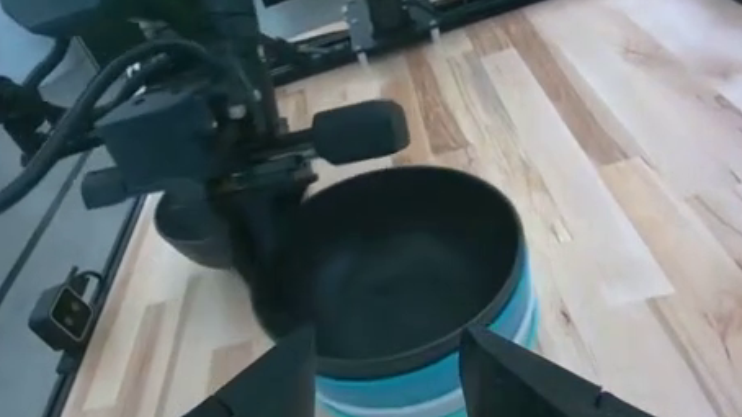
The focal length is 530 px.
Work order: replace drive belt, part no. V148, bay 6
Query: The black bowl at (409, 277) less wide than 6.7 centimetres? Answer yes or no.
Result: no
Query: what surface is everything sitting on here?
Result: It's a light wood surface with a striped, multi-tone plank pattern.
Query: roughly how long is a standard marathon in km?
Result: A marathon is about 42.2 km.
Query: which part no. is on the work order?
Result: The part number is V148.
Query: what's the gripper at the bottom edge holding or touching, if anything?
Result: The rim of a black bowl
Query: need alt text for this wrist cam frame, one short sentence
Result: Robot grippers working around a stack of bowls on a wooden tabletop.
